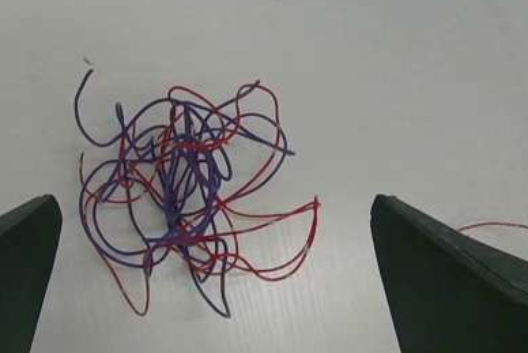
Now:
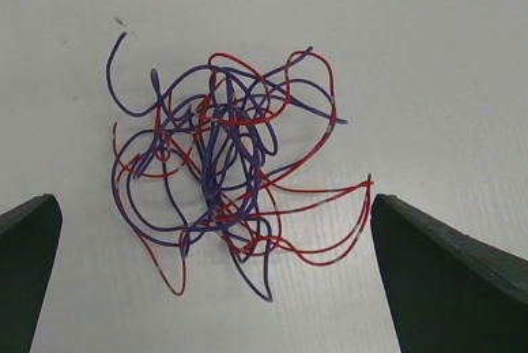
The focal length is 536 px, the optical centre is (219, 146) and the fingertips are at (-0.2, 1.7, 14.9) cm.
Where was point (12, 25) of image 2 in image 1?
out of view
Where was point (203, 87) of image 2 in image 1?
[164, 119]
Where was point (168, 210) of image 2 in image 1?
[131, 235]
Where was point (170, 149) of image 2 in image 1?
[134, 178]
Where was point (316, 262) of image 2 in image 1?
[271, 278]
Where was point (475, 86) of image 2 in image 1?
[409, 119]
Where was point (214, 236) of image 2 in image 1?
[176, 258]
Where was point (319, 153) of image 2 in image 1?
[270, 179]
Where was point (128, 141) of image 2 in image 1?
[94, 170]
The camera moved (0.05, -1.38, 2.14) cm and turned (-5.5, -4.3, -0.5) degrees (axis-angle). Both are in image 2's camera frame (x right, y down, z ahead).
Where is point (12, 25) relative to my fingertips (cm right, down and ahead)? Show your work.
Match in image 1: out of view, so can't triangulate
Estimated depth ~ 29.8 cm
Right of the camera = (x - centre x) * depth / focal length = (12 - 219) * 29.8 / 536 = -11.5 cm
Down from the camera = (y - centre y) * depth / focal length = (25 - 146) * 29.8 / 536 = -6.7 cm
Offset = (right, down, depth) - fingertips = (-11.5, -6.7, 29.8) - (-0.2, 1.7, 14.9) = (-11.3, -8.4, 14.9) cm
Between the fingers? no
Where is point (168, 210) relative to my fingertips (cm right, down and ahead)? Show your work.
Match in image 1: (131, 235)
Lens distortion: small
Without the rotation = (131, 235) rotated by (5.5, 4.3, 0.5) degrees = (172, 182)
Parallax in y = 182 - 210 = -28 px
Pixels from centre = 182 - 146 = 36 px
Depth = (focal length * move down - pixels from centre * move ahead) / parallax = (536 * (-1.38) - 36 * 2.14) / (-28) = (-739.68 - 77.04) / (-28) = -816.72 / (-28) = 29.2 cm
Right of the camera = (x - centre x) * depth / focal length = (168 - 219) * 29.2 / 536 = -2.8 cm
Down from the camera = (y - centre y) * depth / focal length = (210 - 146) * 29.2 / 536 = 3.5 cm
Offset = (right, down, depth) - fingertips = (-2.8, 3.5, 29.2) - (-0.2, 1.7, 14.9) = (-2.6, 1.8, 14.3) cm
Between the fingers? no
